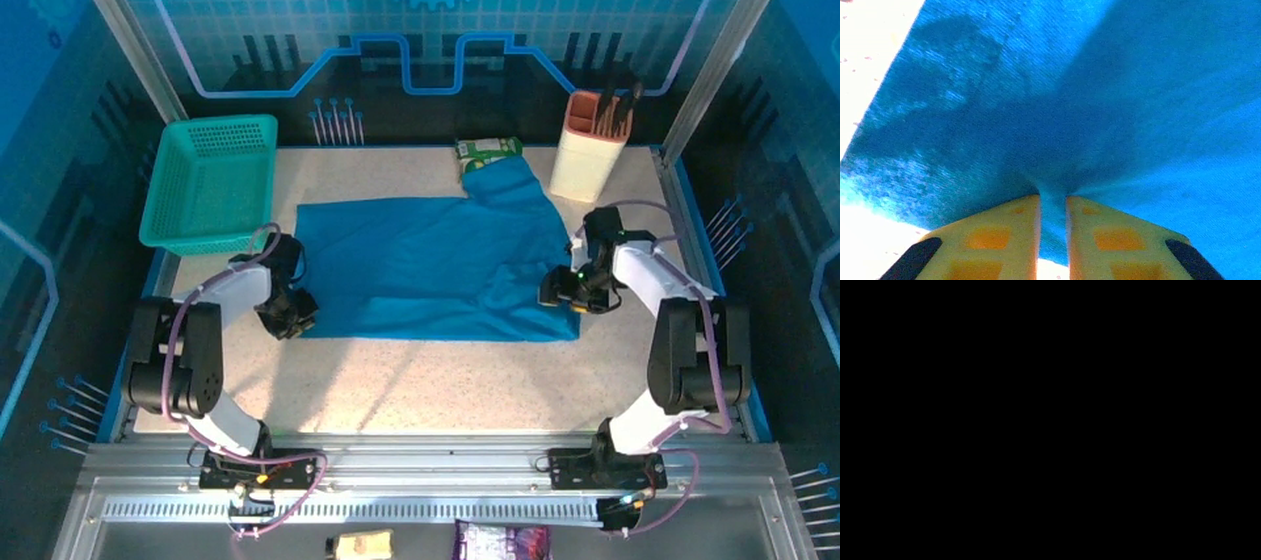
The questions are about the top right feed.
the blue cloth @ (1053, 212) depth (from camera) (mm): 96
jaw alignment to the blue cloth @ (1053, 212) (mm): right: 1, down: 3
